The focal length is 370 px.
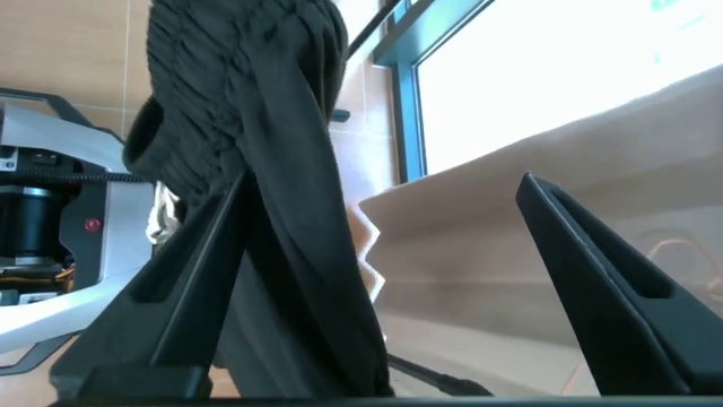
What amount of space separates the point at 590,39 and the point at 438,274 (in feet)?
2.362

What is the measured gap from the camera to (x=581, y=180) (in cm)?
66.6

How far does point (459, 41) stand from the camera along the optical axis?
1331mm

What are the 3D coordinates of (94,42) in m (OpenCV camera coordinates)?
(-0.769, -0.469, 1.055)

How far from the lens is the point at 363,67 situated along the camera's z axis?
145.0 centimetres

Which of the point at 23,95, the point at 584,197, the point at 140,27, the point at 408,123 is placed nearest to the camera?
the point at 584,197

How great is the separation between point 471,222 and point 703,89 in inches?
20.37

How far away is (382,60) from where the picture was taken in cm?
147.7

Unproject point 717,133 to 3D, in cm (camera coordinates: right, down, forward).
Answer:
(48.2, -9.2, 47.9)

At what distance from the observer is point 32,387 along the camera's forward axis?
885 mm

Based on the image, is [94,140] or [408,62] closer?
[94,140]

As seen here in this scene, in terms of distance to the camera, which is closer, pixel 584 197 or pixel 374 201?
pixel 584 197

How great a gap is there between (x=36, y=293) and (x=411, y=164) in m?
1.167

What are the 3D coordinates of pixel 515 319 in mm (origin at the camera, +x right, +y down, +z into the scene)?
(320, 235, 732)

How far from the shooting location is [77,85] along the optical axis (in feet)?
3.348

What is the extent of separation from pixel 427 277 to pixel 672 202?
68.4 cm

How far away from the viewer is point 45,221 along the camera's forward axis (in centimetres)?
77.9

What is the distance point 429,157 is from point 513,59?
48.5cm

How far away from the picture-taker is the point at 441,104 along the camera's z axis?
1.419 metres

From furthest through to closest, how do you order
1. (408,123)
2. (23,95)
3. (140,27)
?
(408,123) > (140,27) > (23,95)

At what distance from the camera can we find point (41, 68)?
3.247 ft

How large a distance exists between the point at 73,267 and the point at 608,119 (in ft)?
3.636

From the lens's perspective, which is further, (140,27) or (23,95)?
(140,27)
